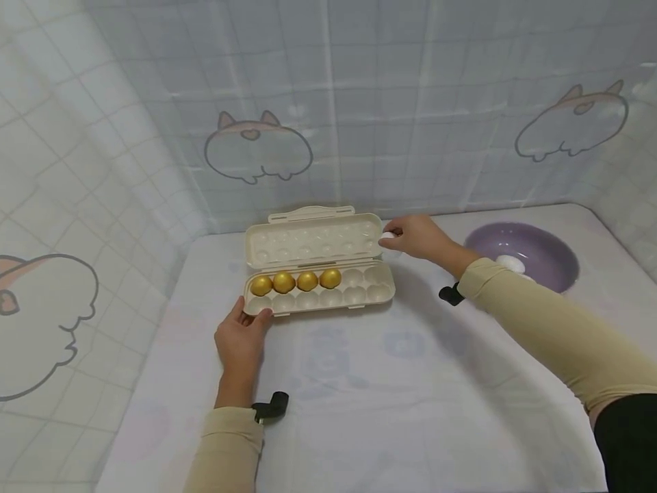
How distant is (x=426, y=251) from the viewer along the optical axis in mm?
503

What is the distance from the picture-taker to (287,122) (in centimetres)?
58.0

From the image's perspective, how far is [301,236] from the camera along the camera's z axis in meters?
0.708

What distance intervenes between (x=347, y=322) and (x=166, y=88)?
1.818ft

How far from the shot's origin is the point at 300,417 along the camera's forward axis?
51.4 centimetres

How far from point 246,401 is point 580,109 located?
31.23 inches

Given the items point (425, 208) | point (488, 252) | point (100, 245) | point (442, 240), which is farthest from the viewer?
point (425, 208)

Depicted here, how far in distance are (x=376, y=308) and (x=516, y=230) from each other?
0.330 m

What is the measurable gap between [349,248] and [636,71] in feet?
1.986

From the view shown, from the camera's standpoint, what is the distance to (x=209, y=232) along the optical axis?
835mm

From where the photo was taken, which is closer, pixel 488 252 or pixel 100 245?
pixel 100 245

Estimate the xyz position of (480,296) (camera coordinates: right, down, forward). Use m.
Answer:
(0.208, 0.076, 0.423)

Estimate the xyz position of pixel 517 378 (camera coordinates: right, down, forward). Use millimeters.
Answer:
(314, 241, 510)

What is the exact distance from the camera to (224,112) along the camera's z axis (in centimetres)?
56.7

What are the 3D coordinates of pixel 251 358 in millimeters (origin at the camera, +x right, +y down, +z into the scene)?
(-122, 198, 517)

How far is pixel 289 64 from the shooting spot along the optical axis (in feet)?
1.650

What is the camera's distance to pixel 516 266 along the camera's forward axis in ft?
1.998

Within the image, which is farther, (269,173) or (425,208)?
(425,208)

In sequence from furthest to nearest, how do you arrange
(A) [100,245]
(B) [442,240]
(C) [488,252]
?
(C) [488,252]
(A) [100,245]
(B) [442,240]

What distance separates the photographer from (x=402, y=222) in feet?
1.844

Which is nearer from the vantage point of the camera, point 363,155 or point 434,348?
point 434,348

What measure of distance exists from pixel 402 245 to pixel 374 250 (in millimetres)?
152

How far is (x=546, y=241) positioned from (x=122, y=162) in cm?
80.7
